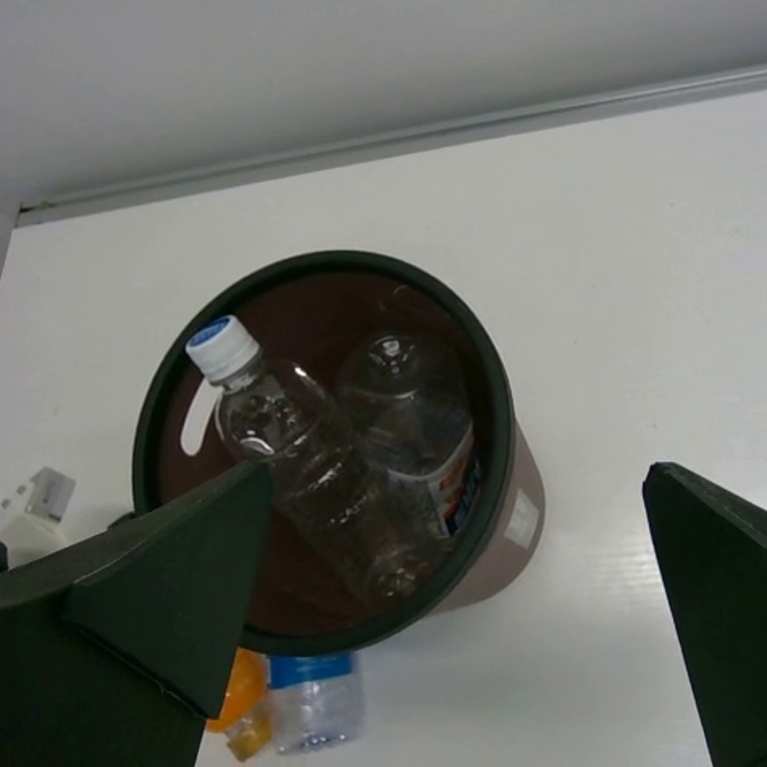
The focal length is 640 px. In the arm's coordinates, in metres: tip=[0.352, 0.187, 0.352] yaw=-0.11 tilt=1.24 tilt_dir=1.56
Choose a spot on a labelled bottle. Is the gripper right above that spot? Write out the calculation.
Labelled bottle: pixel (399, 383)
Where the gripper would land: (592, 583)
Offset right in the picture ≈ -0.083 m
Offset up in the picture ≈ 0.098 m
Picture right, in the arm's axes = (cos(yaw), sin(yaw)) = (cos(-0.11), sin(-0.11)) = (0.994, -0.110)
Picture up, in the arm's axes = (-sin(yaw), cos(yaw)) = (0.110, 0.994)
Move = offset right * picture right + offset up * picture up = -0.083 * (0.994, -0.110) + 0.098 * (0.110, 0.994) = (-0.072, 0.107) m
New position = tip + move = (0.352, 0.187) + (-0.072, 0.107) = (0.280, 0.294) m
Distance to move = sqrt((-0.072)^2 + 0.107^2) = 0.129 m
Lined up (within 0.02 m)? 0.129 >= 0.02, so no
